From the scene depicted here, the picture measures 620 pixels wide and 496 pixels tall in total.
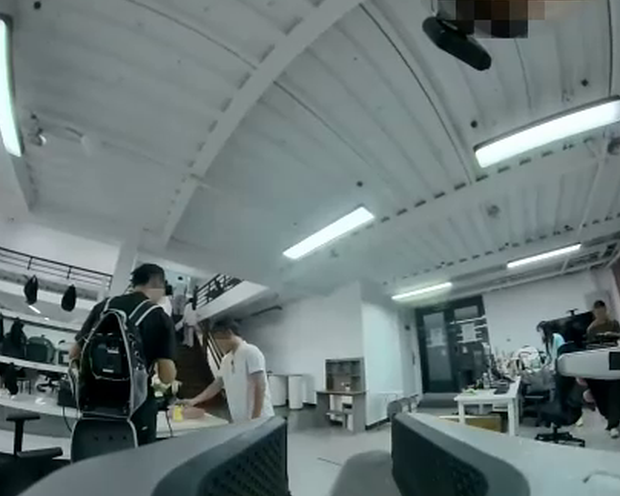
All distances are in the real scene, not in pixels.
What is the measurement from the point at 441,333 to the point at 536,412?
11.008ft

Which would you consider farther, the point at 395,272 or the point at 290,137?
the point at 395,272

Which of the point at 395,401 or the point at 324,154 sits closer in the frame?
the point at 324,154

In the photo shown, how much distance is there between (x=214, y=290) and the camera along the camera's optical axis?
596.9 cm

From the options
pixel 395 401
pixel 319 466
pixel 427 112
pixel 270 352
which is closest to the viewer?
pixel 427 112

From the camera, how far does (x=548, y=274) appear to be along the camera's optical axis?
3.406 m

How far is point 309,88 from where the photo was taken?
1.607 metres

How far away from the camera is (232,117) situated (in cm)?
163.7

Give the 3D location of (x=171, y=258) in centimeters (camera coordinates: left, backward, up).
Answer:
(207.2, -332.0, -9.2)

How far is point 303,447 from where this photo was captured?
258.7 cm

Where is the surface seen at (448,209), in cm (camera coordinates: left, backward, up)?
(-156.5, -242.2, 50.1)

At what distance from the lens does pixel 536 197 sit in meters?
2.157

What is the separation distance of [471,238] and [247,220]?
3.310 m

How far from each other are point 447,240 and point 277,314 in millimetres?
4314

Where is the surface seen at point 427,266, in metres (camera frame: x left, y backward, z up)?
(-2.260, -4.149, -0.295)

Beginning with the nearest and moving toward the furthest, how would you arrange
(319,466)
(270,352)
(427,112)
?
(427,112)
(319,466)
(270,352)

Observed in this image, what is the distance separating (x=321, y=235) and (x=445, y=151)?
4.846 ft

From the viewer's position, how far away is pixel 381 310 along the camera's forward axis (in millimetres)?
4710

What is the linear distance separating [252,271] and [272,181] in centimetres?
208.6

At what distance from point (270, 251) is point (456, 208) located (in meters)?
2.736

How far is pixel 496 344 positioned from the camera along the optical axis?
378.3 centimetres

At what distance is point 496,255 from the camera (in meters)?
3.442

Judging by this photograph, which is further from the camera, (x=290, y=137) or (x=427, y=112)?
(x=290, y=137)
